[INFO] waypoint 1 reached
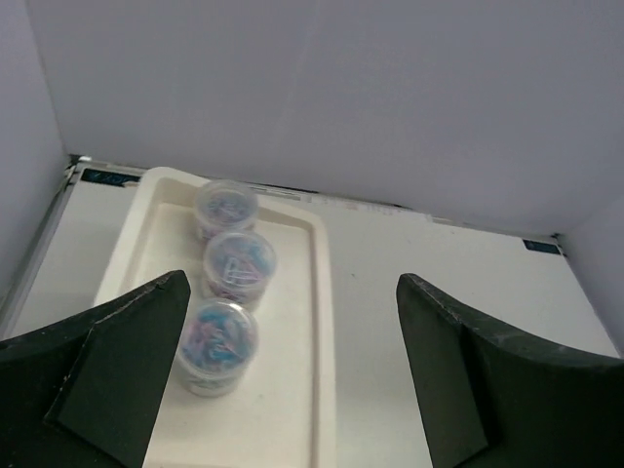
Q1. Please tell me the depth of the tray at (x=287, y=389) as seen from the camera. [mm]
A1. About 316 millimeters.

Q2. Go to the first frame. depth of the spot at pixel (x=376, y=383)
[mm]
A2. About 602 millimeters from the camera.

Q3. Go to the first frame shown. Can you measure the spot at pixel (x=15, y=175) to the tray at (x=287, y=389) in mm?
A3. roughly 503 millimeters

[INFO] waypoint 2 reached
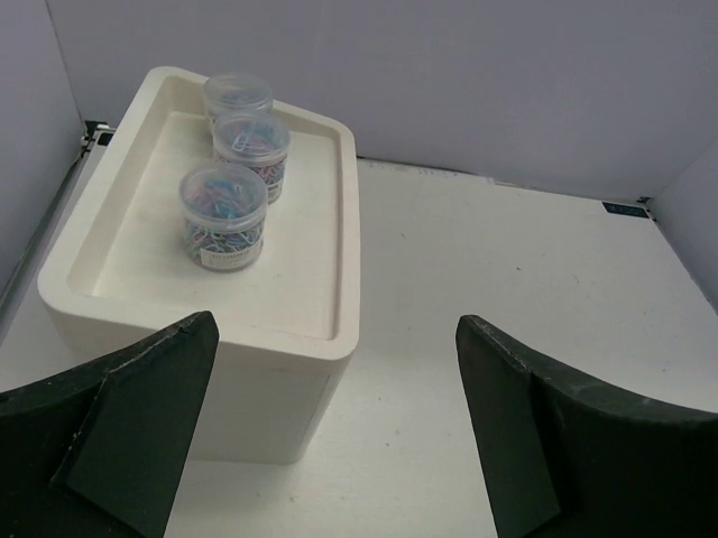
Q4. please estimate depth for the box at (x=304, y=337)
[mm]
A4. Approximately 296 millimeters.

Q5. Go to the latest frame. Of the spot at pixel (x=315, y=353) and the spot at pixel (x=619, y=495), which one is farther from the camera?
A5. The spot at pixel (x=315, y=353) is the more distant one.

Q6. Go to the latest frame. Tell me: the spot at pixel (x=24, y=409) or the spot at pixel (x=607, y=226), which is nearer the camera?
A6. I'd say the spot at pixel (x=24, y=409).

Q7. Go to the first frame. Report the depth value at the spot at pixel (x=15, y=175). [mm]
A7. The depth is 539 millimeters.

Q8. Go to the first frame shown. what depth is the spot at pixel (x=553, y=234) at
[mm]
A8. The camera is 1019 millimeters from the spot at pixel (x=553, y=234).

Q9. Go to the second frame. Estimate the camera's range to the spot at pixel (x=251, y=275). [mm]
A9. The spot at pixel (x=251, y=275) sits about 324 millimeters away.

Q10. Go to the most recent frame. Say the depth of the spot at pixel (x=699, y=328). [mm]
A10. The spot at pixel (x=699, y=328) sits about 756 millimeters away.

